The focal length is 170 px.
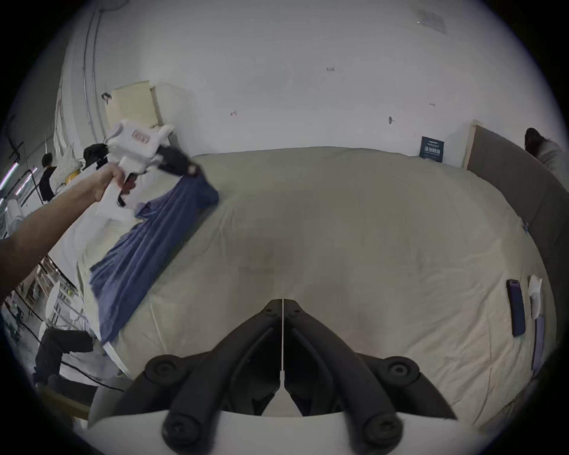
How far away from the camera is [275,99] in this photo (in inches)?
32.04

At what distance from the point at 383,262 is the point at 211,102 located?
1.313 meters

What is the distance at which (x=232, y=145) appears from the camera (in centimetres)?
108.6

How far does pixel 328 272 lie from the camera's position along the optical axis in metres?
0.275

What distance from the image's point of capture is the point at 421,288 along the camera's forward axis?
21.5 cm

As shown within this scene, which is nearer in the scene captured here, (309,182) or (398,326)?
(398,326)

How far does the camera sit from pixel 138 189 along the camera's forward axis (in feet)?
2.813

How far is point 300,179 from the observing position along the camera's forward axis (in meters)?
0.547

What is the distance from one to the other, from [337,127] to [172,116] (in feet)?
4.244

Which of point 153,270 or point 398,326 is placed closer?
point 398,326

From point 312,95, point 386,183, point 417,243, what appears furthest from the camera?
point 312,95

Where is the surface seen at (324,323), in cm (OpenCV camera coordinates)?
(5.7, 13.6, 21.1)

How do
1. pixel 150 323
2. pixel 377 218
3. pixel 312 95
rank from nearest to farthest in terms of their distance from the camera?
pixel 150 323 < pixel 377 218 < pixel 312 95

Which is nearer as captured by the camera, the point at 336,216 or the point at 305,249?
the point at 305,249

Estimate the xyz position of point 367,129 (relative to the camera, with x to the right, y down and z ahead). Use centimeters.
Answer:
(47.9, -56.8, 78.7)

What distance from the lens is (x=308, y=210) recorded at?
1.352 feet

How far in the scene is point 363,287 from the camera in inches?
9.56

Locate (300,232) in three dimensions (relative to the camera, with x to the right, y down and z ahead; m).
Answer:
(0.034, 0.011, 0.354)

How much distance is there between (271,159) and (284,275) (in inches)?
25.41

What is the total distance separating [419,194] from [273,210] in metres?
0.462

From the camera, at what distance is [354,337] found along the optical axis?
0.615ft

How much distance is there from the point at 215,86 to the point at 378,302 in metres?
1.357

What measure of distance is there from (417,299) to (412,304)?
1.6cm
